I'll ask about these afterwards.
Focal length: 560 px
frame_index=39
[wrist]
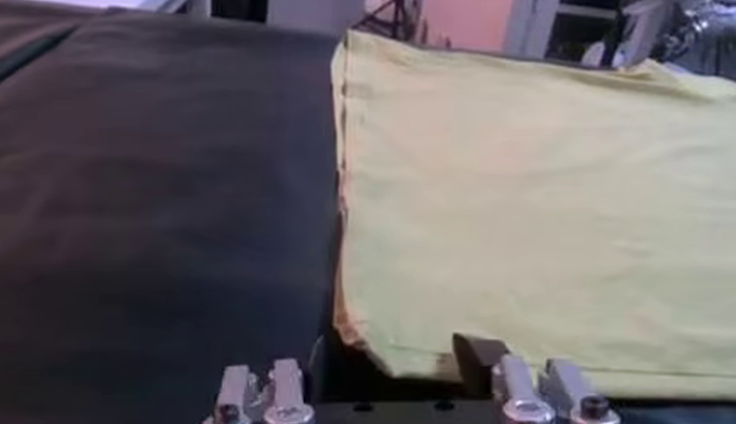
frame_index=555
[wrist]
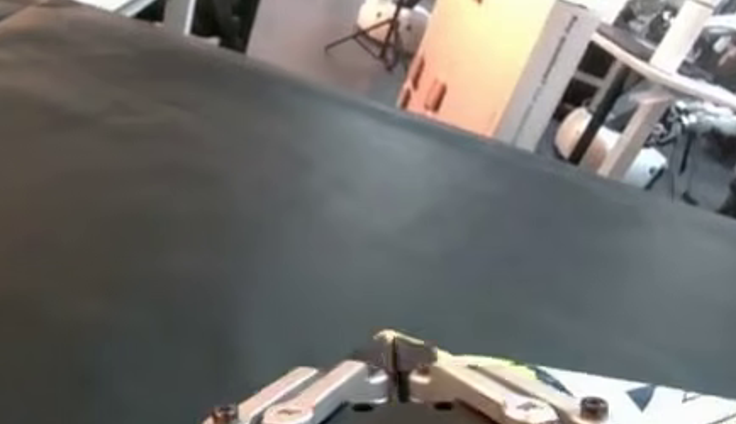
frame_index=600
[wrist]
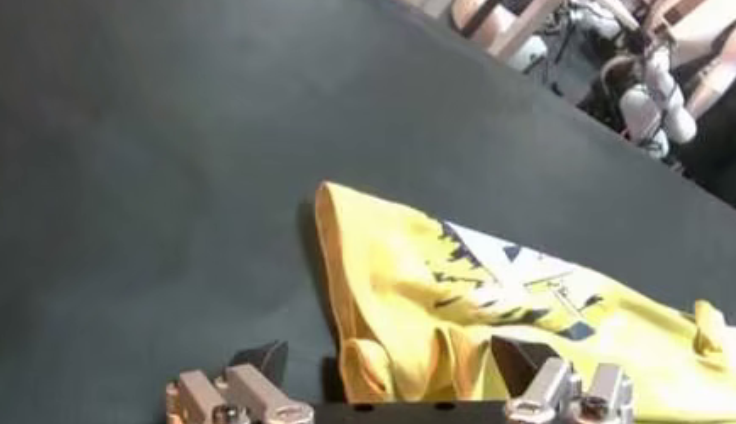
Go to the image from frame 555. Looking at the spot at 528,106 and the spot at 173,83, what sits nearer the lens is the spot at 173,83.
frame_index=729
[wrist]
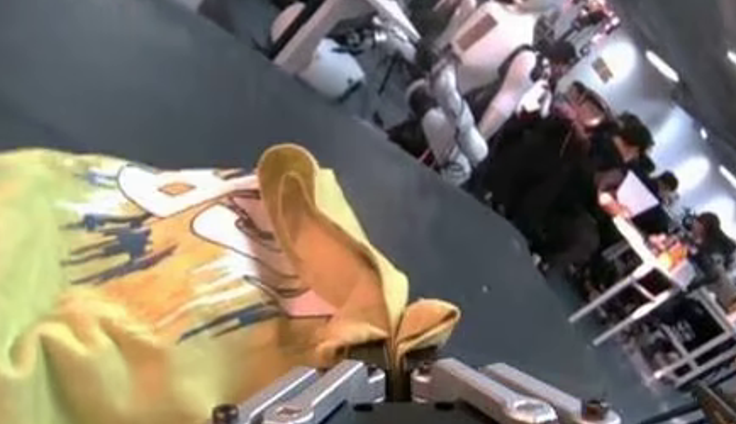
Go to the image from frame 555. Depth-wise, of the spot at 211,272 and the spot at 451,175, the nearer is the spot at 211,272.
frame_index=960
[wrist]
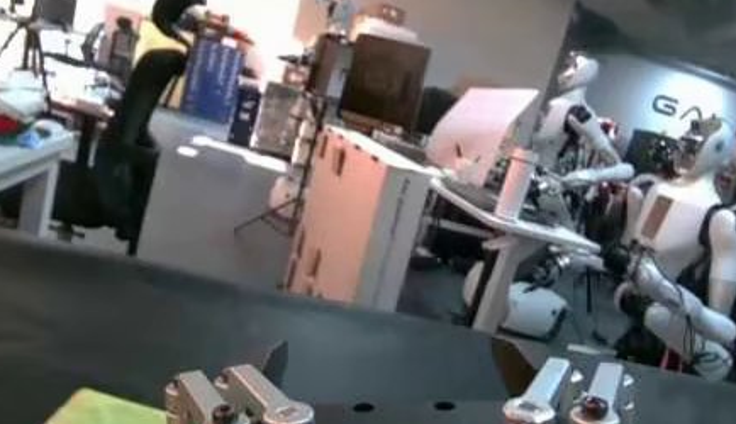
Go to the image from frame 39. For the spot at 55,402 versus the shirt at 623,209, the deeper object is the shirt at 623,209.
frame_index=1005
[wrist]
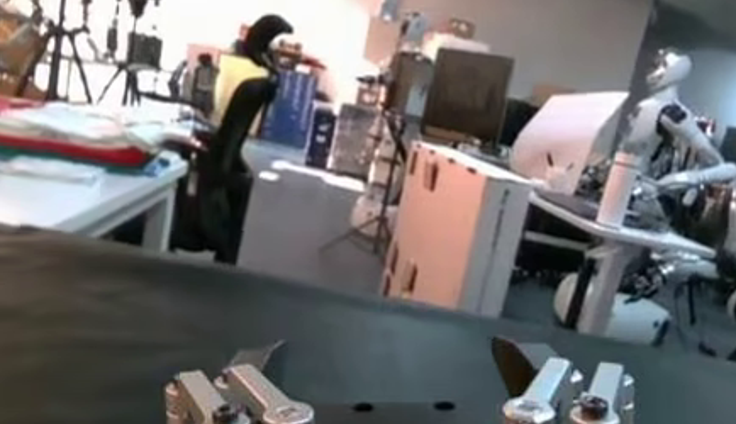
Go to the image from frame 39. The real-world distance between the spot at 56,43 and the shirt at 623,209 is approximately 0.501 metres.
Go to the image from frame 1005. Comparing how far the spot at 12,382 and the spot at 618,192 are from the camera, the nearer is the spot at 12,382.
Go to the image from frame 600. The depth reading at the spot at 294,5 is 0.416 metres.
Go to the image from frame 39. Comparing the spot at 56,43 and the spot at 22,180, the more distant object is the spot at 56,43.
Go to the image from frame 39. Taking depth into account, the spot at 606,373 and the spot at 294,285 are 0.151 metres apart.
